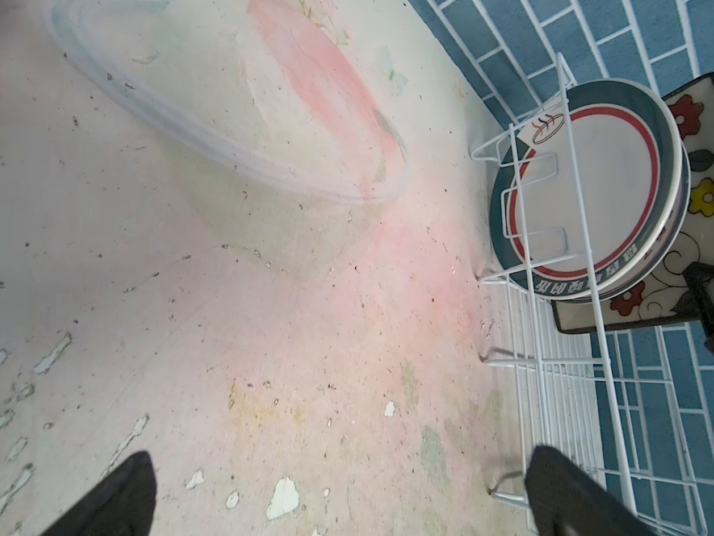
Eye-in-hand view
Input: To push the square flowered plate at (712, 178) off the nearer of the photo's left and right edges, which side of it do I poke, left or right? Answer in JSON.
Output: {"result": "left"}
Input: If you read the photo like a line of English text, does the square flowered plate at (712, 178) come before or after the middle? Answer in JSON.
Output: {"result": "after"}
